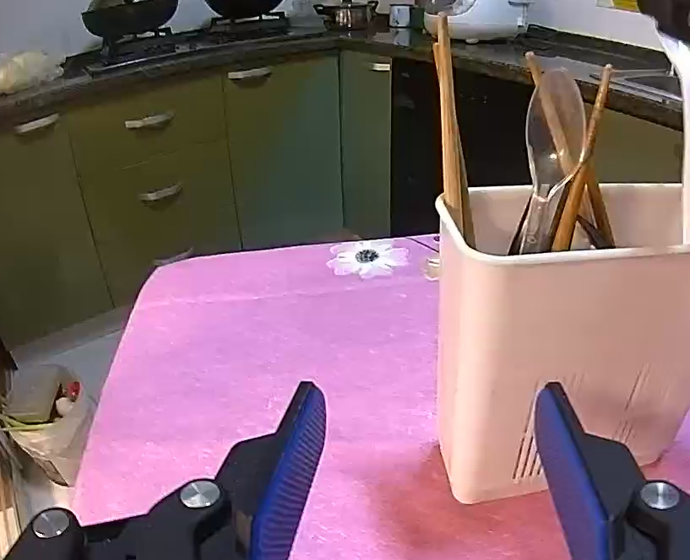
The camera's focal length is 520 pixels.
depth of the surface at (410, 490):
0.272 m
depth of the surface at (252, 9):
1.574 m
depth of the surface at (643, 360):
0.203 m
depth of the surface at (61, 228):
1.347 m
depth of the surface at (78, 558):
0.069 m
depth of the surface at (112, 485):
0.279 m
